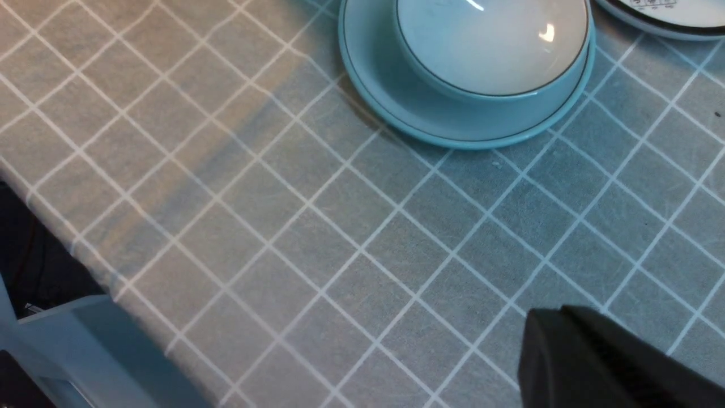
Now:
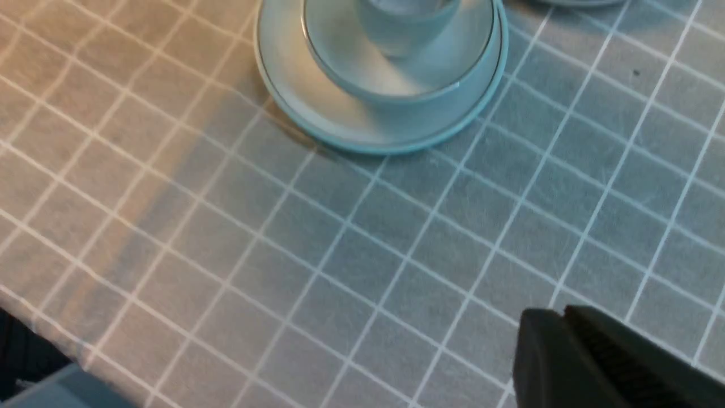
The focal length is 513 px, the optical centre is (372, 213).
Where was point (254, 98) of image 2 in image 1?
[328, 71]
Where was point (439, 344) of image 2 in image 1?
[471, 344]
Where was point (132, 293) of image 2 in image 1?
[175, 236]
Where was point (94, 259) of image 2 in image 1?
[144, 196]
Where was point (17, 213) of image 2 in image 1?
[76, 139]
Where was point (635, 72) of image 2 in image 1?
[716, 114]
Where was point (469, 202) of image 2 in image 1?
[525, 210]
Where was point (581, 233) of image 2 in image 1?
[634, 262]
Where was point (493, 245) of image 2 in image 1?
[543, 257]
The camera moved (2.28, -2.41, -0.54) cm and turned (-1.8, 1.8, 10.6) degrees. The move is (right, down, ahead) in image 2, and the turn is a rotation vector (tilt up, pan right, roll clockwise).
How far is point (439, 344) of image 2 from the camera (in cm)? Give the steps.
In image 1: (471, 344)
Lens distortion: small
With the camera's turn undone = (471, 344) rotated by (1.8, -1.8, -10.6) degrees = (474, 308)
Parallax in y = 308 - 344 = -36 px
Pixels from centre = 308 - 213 = 95 px
Depth = (focal length * move down - pixels from centre * move ahead) / parallax = (513 * (-2.41) - 95 * (-0.54)) / (-36) = (-1236.33 - (-51.3)) / (-36) = -1185.03 / (-36) = 32.9 cm
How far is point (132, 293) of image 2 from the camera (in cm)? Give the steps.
In image 1: (175, 236)
Lens distortion: small
With the camera's turn undone = (175, 236) rotated by (1.8, -1.8, -10.6) degrees = (163, 258)
Parallax in y = 258 - 293 = -35 px
Pixels from centre = 258 - 213 = 45 px
Depth = (focal length * move down - pixels from centre * move ahead) / parallax = (513 * (-2.41) - 45 * (-0.54)) / (-35) = (-1236.33 - (-24.3)) / (-35) = -1212.03 / (-35) = 34.6 cm
